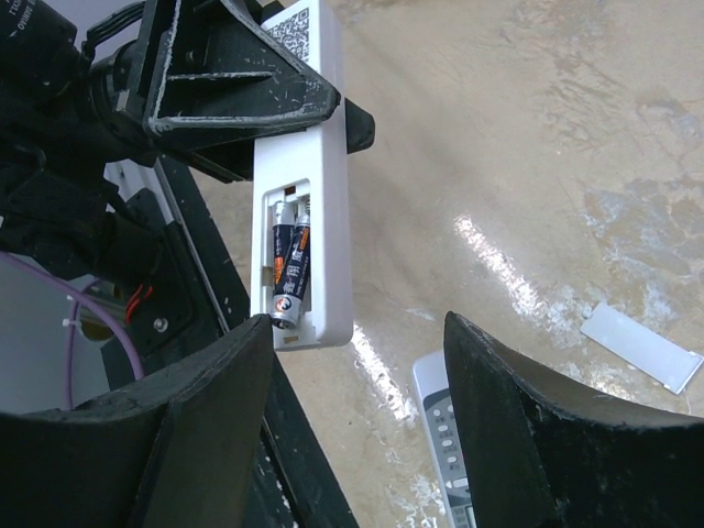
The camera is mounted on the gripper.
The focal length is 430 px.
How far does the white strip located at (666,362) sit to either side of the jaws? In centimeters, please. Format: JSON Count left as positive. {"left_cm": -18.1}
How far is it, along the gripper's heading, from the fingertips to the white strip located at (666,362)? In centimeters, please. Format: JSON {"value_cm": 3.8}
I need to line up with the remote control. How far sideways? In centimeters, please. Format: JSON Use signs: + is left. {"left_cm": -4.8}
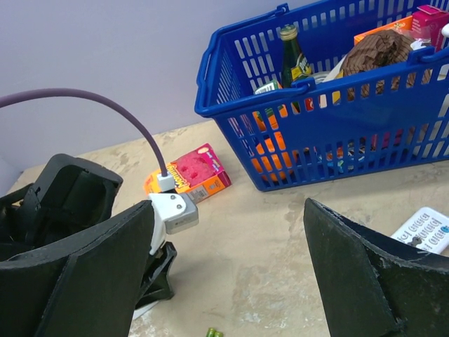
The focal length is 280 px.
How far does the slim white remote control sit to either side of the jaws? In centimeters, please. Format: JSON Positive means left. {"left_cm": -24.3}
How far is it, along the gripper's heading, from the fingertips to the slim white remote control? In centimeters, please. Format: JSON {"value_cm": 7.9}
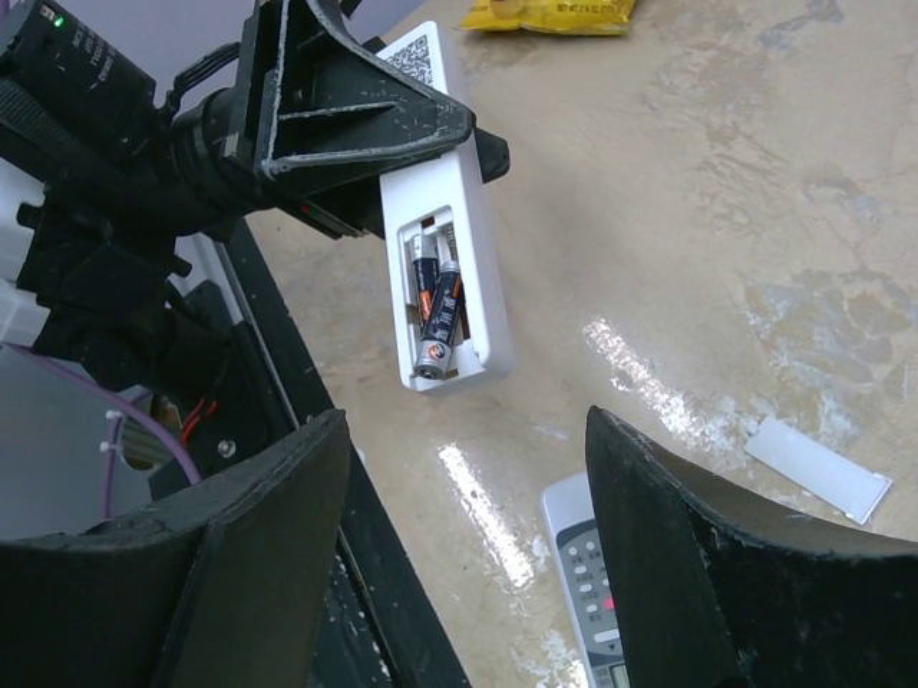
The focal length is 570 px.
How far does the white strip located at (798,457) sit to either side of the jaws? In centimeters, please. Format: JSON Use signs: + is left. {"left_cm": -17.0}
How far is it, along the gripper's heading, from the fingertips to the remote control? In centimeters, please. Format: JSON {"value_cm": 5.5}
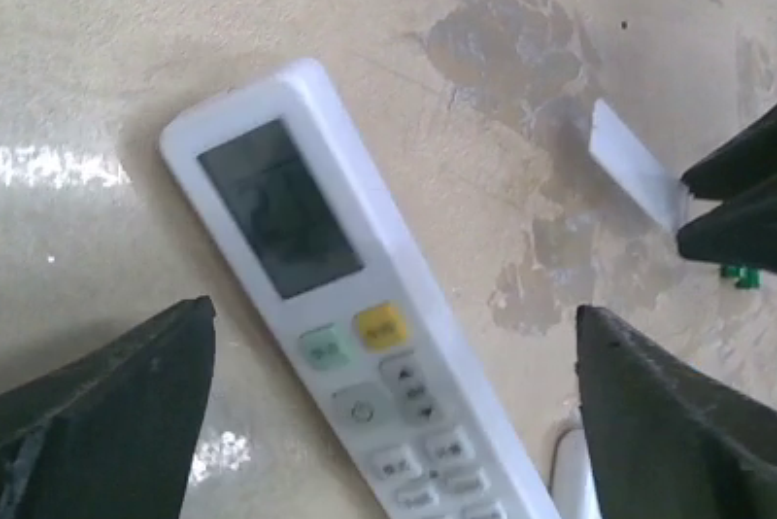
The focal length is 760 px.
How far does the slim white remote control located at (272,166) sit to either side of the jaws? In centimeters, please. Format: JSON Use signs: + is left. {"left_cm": 2.4}
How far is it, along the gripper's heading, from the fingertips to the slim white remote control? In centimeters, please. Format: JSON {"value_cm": 2.7}
